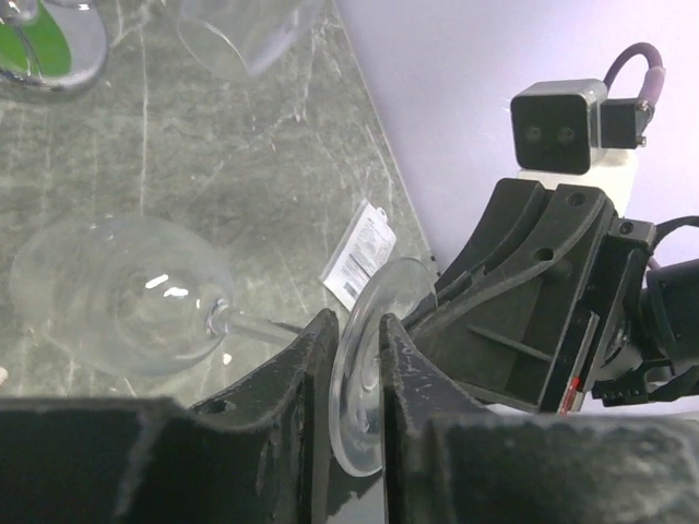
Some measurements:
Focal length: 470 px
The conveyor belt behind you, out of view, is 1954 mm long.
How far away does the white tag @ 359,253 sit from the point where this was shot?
It's about 24.8 inches away.
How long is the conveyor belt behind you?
1954 mm
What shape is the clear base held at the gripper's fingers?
It is a round, flat disc.
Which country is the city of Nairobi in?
Nairobi is in Kenya.
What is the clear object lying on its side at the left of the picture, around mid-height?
A wine glass
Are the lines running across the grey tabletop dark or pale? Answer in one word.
Pale
